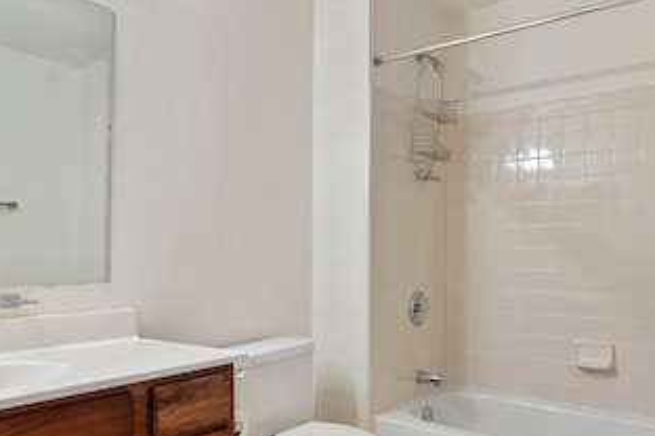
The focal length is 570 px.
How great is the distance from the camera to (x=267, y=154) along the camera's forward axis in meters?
2.51

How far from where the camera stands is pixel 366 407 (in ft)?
8.13

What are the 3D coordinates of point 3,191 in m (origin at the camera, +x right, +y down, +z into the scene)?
(-0.93, -0.07, 1.66)

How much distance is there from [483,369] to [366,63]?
5.39 feet

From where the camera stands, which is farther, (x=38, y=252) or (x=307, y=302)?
(x=307, y=302)

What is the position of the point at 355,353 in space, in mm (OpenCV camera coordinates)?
(127, 618, 2529)

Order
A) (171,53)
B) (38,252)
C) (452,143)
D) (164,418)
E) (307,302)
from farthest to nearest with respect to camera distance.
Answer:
(452,143)
(307,302)
(171,53)
(38,252)
(164,418)

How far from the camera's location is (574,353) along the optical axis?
2.69m

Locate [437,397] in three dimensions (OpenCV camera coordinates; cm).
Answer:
(56, 92, 283)

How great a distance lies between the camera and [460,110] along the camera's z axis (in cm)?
316

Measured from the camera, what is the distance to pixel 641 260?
2.57m

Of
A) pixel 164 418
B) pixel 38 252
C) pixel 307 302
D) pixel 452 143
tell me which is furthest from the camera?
pixel 452 143

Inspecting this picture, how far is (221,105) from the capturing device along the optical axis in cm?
231

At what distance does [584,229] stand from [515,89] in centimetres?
80

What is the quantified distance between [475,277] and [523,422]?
0.77m

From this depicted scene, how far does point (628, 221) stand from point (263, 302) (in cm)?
169

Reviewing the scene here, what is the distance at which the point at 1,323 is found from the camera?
1.57 meters

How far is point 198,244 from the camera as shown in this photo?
2175mm

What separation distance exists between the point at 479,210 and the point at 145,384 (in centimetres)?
216

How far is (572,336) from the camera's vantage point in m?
2.71

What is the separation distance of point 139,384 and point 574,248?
2167 mm

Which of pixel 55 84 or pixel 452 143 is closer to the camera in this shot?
pixel 55 84

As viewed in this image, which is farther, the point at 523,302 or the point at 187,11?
the point at 523,302
